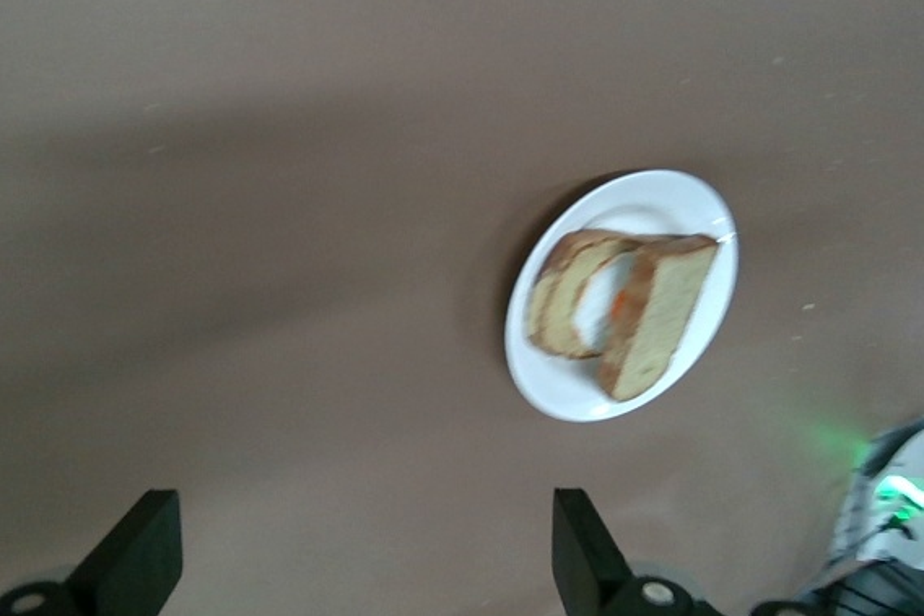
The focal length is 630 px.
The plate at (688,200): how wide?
Maybe 22.7 centimetres.
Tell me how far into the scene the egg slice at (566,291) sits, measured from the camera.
It's 48.2 centimetres away.
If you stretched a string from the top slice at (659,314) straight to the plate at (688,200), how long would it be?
Roughly 10.0 centimetres in a straight line.
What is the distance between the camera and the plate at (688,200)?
Roughly 50.8 centimetres from the viewpoint.
